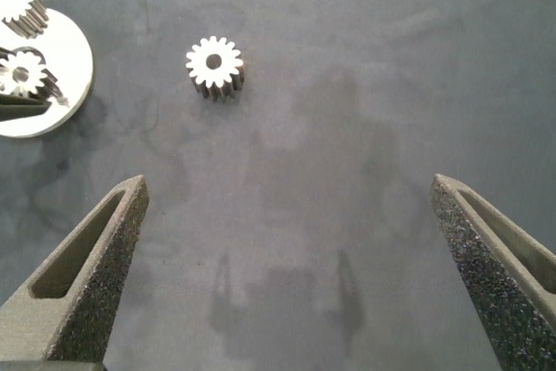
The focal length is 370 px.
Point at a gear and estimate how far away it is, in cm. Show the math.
Location: (216, 63)
Opposite edges: (207, 39), (224, 98)
Size in the image = √((224 - 207)² + (98 - 39)²) = 61 px
Real size ≈ 5.2 cm
Depth = focal length · real size / size in the image = 370 · 5.2 / 61 = 31.5 cm
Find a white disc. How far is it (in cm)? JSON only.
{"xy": [63, 45], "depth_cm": 36.7}
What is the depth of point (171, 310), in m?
0.324
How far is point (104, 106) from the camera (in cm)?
35.9
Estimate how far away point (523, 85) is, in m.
0.336
